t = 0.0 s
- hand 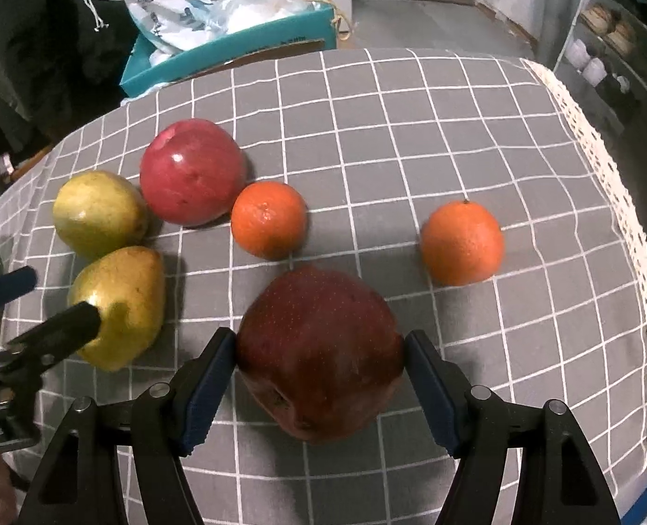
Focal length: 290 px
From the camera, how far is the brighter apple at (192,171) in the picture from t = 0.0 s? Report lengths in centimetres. Roughly 14 cm
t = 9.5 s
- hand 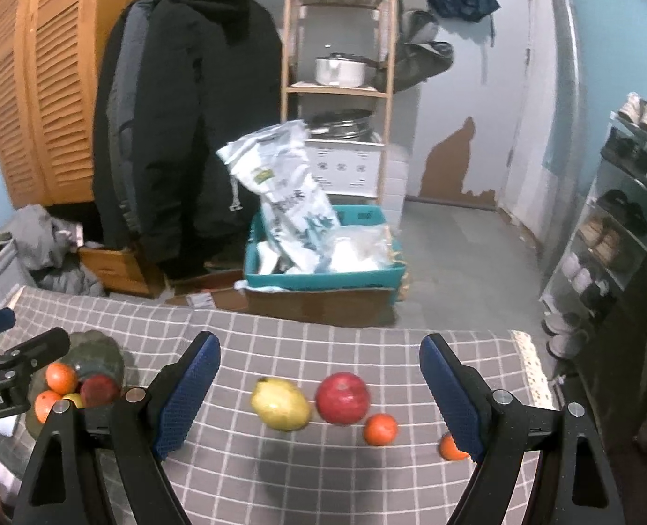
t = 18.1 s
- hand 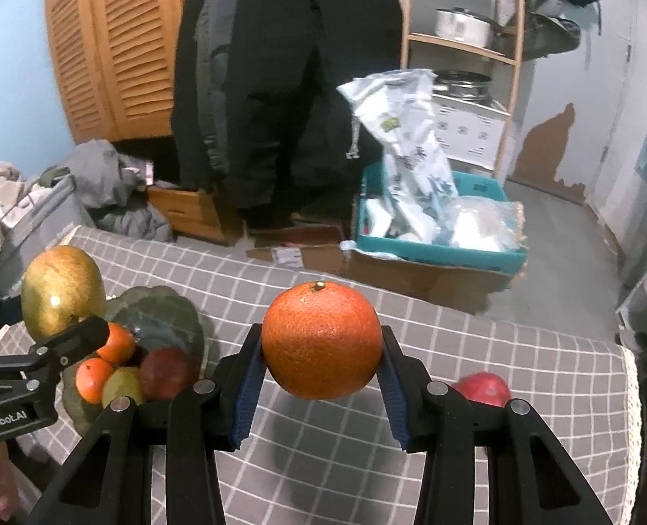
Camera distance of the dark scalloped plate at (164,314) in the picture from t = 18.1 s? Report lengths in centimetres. Roughly 35 cm
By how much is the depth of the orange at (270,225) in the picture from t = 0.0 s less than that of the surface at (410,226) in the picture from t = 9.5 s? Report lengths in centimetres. 132 cm
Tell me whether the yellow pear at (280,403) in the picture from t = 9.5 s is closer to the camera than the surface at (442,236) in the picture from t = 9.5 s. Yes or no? Yes
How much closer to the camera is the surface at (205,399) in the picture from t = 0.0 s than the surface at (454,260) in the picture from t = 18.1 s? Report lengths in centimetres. 42 cm
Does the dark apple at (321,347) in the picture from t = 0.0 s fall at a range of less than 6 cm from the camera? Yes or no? No
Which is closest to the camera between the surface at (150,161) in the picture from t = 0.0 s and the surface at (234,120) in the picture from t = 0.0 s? The surface at (150,161) in the picture from t = 0.0 s
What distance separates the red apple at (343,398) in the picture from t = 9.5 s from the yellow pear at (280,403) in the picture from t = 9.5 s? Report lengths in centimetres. Roughly 8 cm
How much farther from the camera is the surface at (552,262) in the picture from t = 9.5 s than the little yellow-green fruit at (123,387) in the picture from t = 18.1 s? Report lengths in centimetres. 88 cm
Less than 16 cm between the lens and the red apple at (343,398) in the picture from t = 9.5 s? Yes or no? No
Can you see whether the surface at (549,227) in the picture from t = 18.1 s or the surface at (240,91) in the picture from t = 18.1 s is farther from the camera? The surface at (549,227) in the picture from t = 18.1 s
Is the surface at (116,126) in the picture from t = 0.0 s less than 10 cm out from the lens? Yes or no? No
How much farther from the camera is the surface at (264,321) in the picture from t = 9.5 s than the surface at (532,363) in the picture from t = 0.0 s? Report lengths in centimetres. 32 cm
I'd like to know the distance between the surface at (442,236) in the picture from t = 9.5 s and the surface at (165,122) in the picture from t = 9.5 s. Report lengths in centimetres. Roughly 132 cm
